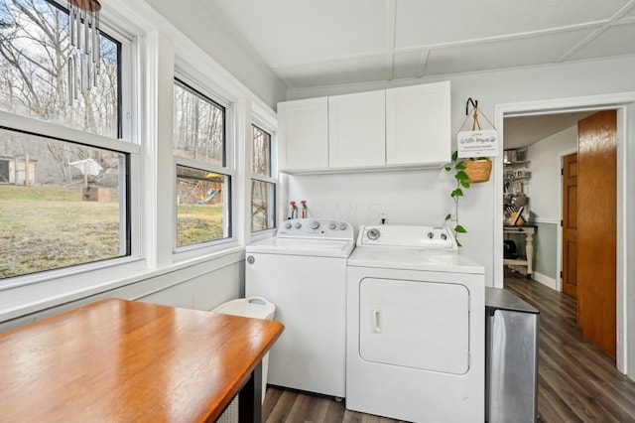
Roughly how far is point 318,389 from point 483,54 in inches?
107

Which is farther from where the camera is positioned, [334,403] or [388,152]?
[388,152]

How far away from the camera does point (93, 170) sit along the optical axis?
1093 mm

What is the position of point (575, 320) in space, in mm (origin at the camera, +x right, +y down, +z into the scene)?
(2827, 1188, 2881)

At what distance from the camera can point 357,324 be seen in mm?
1605

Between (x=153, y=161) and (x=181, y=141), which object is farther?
(x=181, y=141)

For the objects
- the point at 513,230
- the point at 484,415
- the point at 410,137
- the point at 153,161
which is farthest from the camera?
the point at 513,230

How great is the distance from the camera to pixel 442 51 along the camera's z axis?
2.00 metres

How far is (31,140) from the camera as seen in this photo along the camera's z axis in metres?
0.89

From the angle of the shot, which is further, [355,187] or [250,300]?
[355,187]

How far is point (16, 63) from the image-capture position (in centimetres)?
86

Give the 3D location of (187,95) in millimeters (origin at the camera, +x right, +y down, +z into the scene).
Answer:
(-786, -696, 1587)

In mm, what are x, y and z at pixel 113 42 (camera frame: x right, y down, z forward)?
(-905, -751, 1169)

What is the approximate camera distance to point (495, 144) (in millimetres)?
2066

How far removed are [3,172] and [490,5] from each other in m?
2.36

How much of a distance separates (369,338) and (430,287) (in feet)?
1.55

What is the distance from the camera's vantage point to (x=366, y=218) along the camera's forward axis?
2504mm

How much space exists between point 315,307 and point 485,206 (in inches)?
67.1

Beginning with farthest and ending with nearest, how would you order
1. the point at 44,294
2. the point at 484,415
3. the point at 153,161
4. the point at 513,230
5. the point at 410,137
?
1. the point at 513,230
2. the point at 410,137
3. the point at 484,415
4. the point at 153,161
5. the point at 44,294

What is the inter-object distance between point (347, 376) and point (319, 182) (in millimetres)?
1652

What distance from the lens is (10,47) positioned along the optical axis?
2.80 ft

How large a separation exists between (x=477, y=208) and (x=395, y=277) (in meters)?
1.25

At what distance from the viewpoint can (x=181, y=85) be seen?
1530 mm
